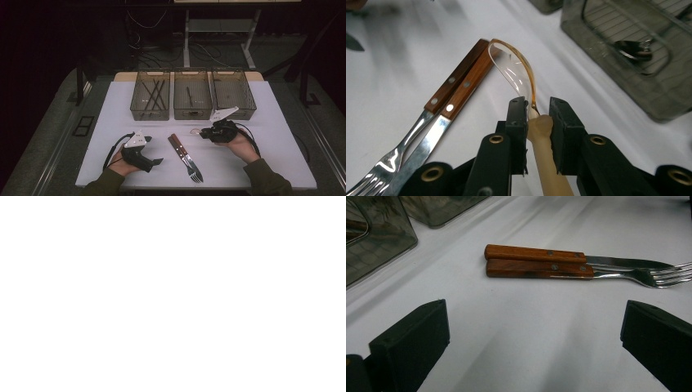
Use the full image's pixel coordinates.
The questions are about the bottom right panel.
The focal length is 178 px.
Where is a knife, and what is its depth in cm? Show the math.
Location: (562, 256)
Endpoints: (484, 251), (671, 266)
Apparent size = √((671 - 484)² + (266 - 251)²) = 188 px
Real size ≈ 18.8 cm
Distance from the camera = focal length × real size / apparent size = 178 × 18.8 / 188 = 17.8 cm
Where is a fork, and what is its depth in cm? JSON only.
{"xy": [574, 271], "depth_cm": 16.2}
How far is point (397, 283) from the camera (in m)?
0.15
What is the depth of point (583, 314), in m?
0.15
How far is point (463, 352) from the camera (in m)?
0.12
